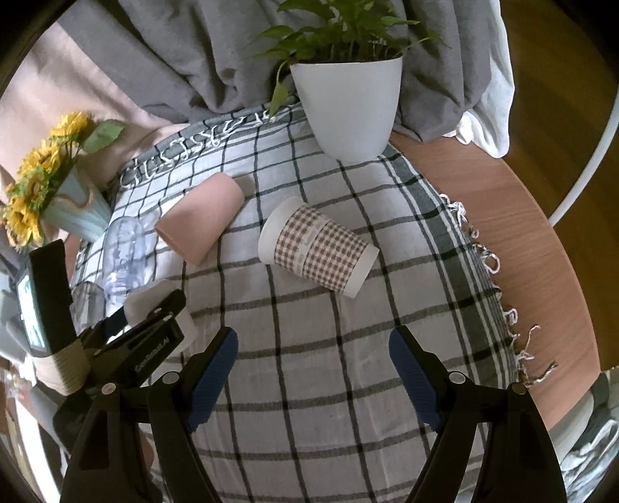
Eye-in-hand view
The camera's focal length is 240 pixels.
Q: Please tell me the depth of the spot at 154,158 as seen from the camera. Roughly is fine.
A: Approximately 15 in
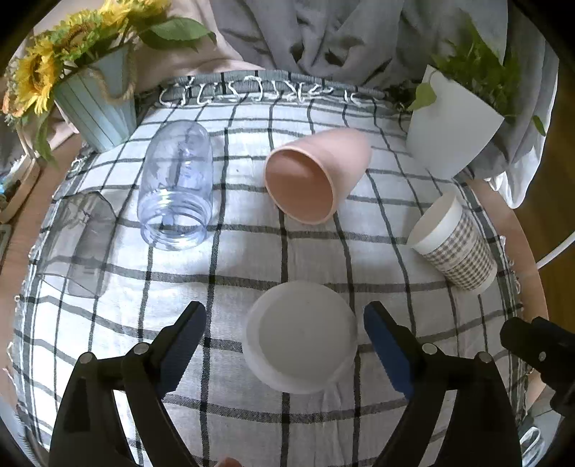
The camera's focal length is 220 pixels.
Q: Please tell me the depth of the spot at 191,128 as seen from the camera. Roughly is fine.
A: Approximately 7 in
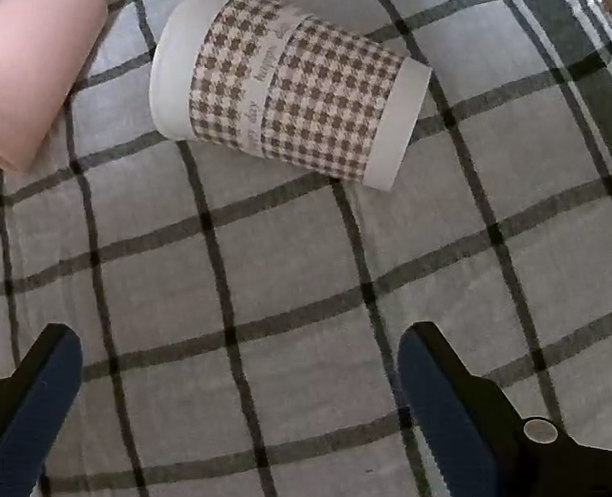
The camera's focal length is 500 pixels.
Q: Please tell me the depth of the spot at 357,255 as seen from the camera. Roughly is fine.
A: Approximately 8 in
